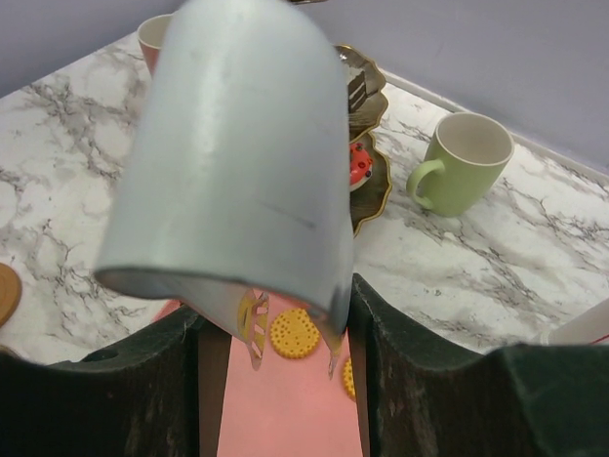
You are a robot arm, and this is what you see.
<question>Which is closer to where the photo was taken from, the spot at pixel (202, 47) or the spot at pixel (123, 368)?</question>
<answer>the spot at pixel (123, 368)</answer>
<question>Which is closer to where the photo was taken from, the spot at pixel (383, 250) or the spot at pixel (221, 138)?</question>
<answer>the spot at pixel (221, 138)</answer>
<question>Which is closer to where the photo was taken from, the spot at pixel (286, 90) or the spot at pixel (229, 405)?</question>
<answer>the spot at pixel (286, 90)</answer>
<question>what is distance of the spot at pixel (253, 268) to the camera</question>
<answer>3.0 in</answer>
